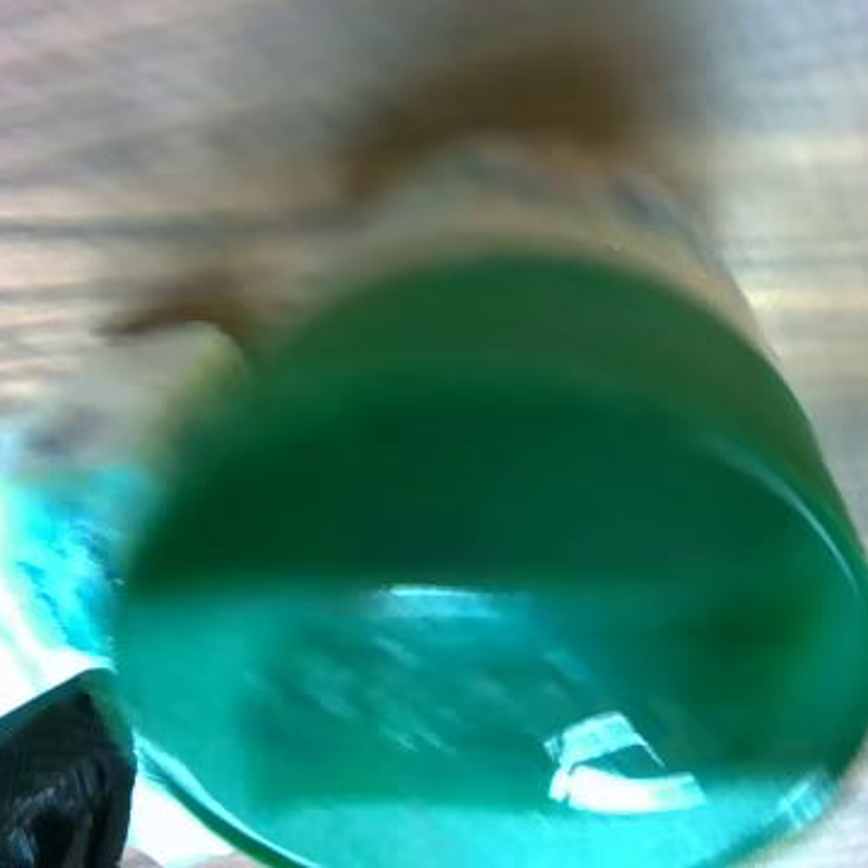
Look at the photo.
fingers to the green-lidded jar how far
Reply in plain English. About 0.03 m straight-line.
